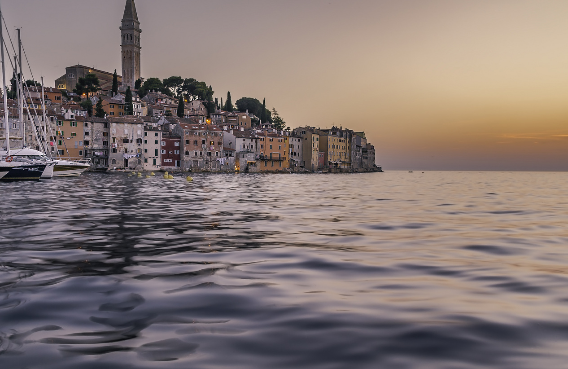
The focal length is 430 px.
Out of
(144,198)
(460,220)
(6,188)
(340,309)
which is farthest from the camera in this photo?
(6,188)

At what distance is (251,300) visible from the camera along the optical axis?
3958mm

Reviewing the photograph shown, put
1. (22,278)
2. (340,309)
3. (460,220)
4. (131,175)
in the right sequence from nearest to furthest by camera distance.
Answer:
1. (340,309)
2. (22,278)
3. (460,220)
4. (131,175)

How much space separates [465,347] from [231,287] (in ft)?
7.42

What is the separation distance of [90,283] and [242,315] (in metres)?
1.92

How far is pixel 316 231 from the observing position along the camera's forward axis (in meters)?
9.15

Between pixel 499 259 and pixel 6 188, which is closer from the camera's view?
pixel 499 259

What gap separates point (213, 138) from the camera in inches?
3052

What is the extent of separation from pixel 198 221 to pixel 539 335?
813 cm

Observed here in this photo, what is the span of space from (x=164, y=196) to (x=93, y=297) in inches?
629

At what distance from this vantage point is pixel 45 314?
3365 millimetres

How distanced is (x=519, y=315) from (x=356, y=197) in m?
18.6

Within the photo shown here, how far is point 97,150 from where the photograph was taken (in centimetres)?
6636

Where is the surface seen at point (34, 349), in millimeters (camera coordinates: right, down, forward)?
(-1609, 1064, 2658)

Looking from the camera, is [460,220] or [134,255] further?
[460,220]

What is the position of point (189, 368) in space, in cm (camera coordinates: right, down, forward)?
(-55, 107, 246)

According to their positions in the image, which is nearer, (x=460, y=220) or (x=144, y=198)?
(x=460, y=220)

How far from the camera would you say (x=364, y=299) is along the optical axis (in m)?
4.13

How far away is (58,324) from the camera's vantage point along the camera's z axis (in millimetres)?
3166

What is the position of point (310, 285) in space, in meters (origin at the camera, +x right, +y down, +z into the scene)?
(0.27, 1.08, 4.63)

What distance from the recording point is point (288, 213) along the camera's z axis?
43.1 feet

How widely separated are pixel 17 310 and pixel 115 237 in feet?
14.0

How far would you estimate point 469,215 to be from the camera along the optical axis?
1347 cm
